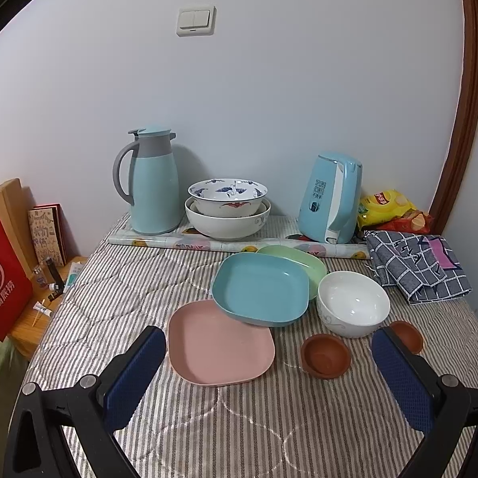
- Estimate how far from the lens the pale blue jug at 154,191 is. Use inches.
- The z-distance from the camera to the pale blue jug at 154,191 is 19.0in.
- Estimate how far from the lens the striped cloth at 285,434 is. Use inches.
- The z-distance from the camera to the striped cloth at 285,434 is 9.4in.
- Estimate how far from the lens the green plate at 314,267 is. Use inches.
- The z-distance from the camera to the green plate at 314,267 is 18.9in.
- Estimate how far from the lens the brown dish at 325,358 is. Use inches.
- The z-distance from the camera to the brown dish at 325,358 is 13.0in.
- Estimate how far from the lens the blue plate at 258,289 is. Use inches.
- The z-distance from the camera to the blue plate at 258,289 is 15.4in.
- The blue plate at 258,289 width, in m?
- For the blue plate at 258,289, the width is 0.144m.
